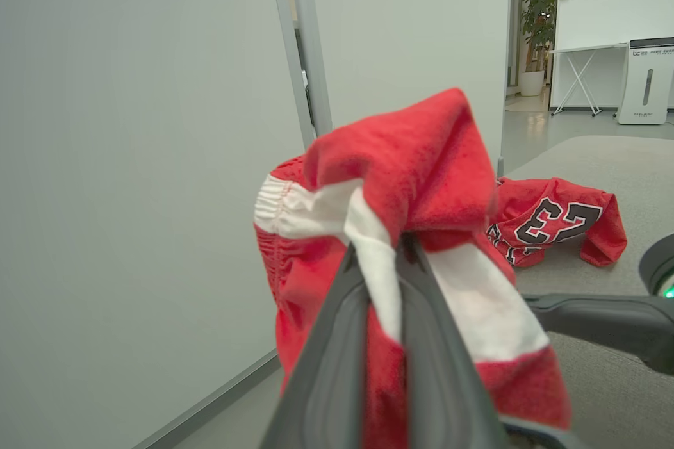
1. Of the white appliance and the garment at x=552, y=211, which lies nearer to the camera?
The garment
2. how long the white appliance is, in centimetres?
63 cm
